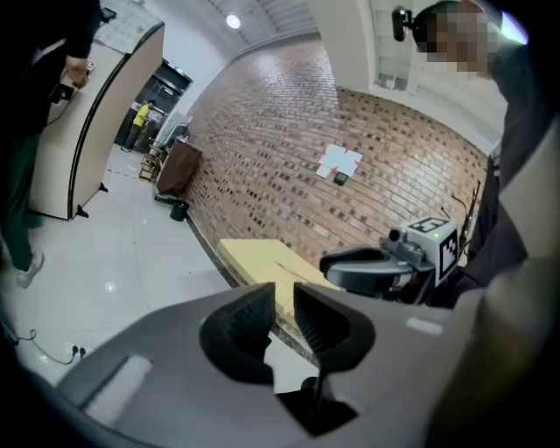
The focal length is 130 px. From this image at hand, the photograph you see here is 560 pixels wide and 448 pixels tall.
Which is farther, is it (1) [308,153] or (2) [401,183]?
(1) [308,153]

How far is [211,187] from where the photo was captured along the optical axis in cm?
162.4

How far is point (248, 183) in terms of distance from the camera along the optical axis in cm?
133.3

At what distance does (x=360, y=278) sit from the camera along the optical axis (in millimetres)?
122

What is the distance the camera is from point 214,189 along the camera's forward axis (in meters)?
1.585

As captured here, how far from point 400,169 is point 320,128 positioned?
2.524 ft

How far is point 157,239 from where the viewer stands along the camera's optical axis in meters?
1.116

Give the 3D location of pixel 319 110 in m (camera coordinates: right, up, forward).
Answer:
(0.394, 1.117, 1.080)

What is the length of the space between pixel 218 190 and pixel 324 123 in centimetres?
139.7

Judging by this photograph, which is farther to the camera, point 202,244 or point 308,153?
point 202,244

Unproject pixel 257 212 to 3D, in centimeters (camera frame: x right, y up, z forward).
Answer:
(-21.8, 8.0, 122.5)

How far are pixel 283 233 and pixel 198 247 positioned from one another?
114.4 cm

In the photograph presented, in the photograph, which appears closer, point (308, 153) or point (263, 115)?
point (308, 153)

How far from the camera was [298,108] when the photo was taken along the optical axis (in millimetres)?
1196

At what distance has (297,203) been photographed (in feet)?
3.491

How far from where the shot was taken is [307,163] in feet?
3.507

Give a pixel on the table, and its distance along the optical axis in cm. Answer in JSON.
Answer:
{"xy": [250, 258], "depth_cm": 55.5}

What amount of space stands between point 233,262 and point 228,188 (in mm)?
1181
